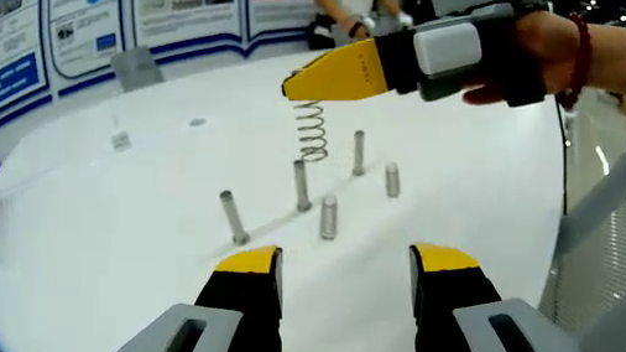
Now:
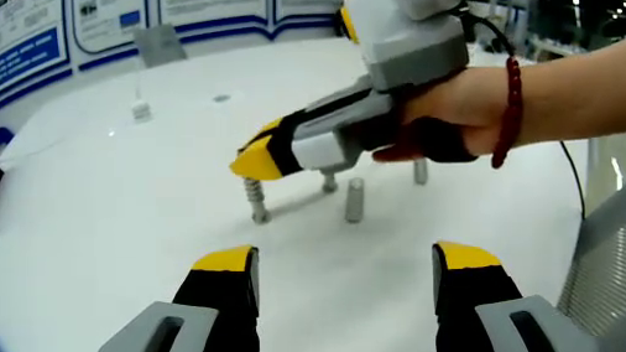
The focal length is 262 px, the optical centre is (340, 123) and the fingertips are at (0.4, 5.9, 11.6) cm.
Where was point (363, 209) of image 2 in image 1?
[338, 226]
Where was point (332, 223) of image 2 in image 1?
[309, 241]
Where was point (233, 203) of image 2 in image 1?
[214, 227]
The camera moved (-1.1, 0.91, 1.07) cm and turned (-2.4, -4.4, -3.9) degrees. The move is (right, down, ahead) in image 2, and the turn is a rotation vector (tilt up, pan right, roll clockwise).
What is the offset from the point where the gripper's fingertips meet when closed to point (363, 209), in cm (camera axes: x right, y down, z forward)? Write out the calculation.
Same point in image 1: (338, 226)
Lens distortion: too large to triangulate
Depth ≈ 24.5 cm
Right of the camera ≈ 2.3 cm
Down from the camera ≈ 8.3 cm
From the fingertips = (right, down, depth) - fingertips = (2.3, 8.3, 24.5) - (0.4, 5.9, 11.6) = (1.9, 2.4, 12.9) cm
Would closing now pinch that exact spot? no
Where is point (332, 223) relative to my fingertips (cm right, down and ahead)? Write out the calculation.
Same point in image 1: (309, 241)
Lens distortion: too large to triangulate
Depth ≈ 22.6 cm
Right of the camera ≈ -0.7 cm
Down from the camera ≈ 9.0 cm
From the fingertips = (right, down, depth) - fingertips = (-0.7, 9.0, 22.6) - (0.4, 5.9, 11.6) = (-1.1, 3.1, 11.0) cm
Would closing now pinch that exact spot? no
